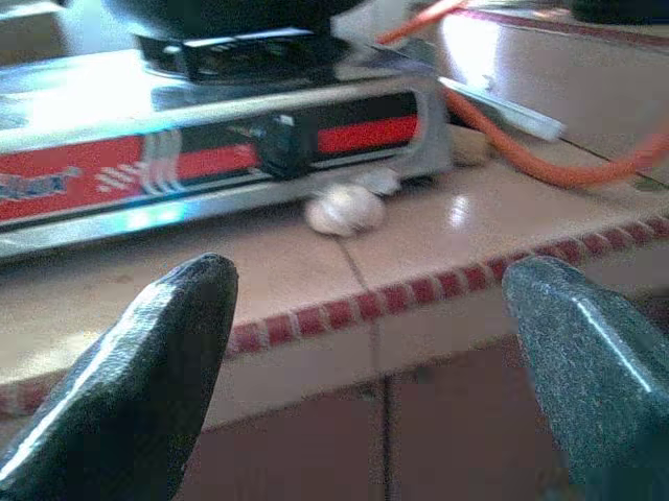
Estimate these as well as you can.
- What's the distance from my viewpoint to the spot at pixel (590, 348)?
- about 6.9 centimeters
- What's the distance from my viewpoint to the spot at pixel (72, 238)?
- about 29.4 centimeters
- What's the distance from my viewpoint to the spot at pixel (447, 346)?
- about 30.6 centimeters
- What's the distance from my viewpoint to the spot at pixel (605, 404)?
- about 6.5 centimeters
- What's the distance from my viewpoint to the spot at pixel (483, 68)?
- about 55.7 centimeters
